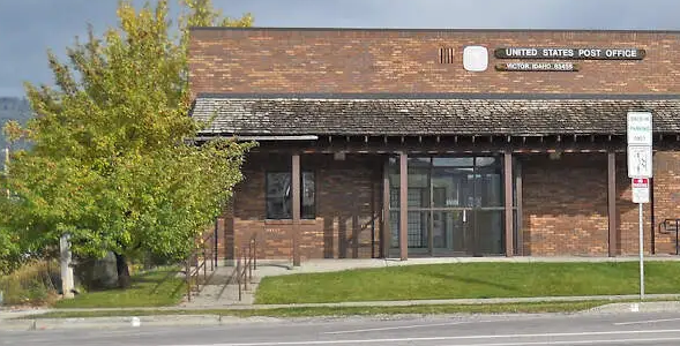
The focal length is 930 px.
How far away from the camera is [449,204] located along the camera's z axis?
92.6 feet

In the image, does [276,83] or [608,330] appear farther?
[276,83]

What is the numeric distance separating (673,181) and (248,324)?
1719 centimetres

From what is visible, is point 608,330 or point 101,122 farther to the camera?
point 101,122

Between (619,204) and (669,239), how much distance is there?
190 centimetres

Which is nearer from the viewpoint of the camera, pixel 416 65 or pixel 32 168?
pixel 32 168

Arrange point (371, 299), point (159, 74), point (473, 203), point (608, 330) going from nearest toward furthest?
point (608, 330)
point (371, 299)
point (159, 74)
point (473, 203)

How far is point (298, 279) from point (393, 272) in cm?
240

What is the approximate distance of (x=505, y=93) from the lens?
28511 mm

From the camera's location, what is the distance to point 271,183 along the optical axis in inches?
1085

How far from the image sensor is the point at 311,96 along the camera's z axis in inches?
1096

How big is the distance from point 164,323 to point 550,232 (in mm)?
15018

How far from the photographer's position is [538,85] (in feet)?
93.9

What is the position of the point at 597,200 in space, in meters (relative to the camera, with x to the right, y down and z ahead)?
(7.74, 0.81, 28.51)

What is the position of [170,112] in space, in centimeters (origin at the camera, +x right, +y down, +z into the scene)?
(-399, -143, 2179)

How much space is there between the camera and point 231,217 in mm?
27404

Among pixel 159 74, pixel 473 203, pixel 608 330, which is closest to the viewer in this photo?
pixel 608 330

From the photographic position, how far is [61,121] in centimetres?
2311

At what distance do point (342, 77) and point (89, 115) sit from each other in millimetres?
9314

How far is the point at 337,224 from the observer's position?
27.7 metres

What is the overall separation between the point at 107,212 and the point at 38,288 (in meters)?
2.57

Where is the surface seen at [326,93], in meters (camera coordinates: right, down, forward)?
(-0.42, -2.37, 27.90)

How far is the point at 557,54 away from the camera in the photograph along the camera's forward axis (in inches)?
1127
